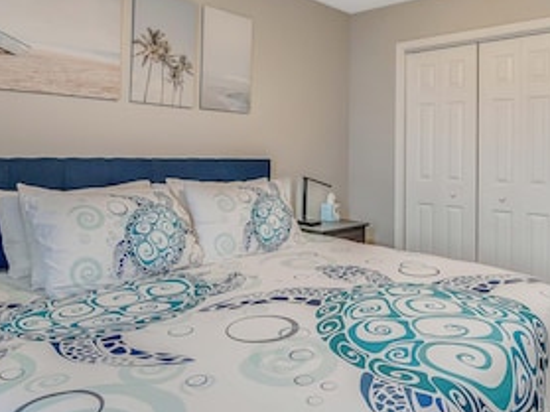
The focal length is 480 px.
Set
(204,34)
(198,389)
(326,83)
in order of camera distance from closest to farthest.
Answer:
(198,389) → (204,34) → (326,83)

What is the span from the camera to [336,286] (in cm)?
195

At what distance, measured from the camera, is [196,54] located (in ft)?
10.4

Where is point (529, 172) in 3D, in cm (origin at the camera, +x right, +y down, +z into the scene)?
(180, -24, 307)

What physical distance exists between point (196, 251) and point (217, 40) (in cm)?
158

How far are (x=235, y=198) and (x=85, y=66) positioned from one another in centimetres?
108

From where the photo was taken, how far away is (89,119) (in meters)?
2.80

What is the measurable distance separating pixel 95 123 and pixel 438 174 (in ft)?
7.97

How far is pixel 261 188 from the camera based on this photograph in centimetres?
287

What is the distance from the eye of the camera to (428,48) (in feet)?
11.8

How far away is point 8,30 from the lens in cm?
250

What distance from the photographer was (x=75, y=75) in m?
2.72

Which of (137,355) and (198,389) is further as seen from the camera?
(137,355)

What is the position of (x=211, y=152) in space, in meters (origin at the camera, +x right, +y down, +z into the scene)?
(-0.38, -0.38, 3.32)

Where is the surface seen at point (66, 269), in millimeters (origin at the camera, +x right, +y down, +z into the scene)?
(-790, 236, 2081)

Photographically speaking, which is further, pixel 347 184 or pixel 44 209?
pixel 347 184

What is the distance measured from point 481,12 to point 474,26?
110 millimetres

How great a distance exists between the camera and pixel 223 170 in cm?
323

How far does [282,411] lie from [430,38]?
3313 millimetres

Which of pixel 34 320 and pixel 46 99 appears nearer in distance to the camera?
pixel 34 320

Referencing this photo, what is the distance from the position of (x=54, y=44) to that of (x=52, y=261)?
3.96 feet

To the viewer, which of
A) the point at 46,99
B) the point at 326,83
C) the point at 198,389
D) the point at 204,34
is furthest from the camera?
the point at 326,83

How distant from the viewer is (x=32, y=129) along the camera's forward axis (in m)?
2.64
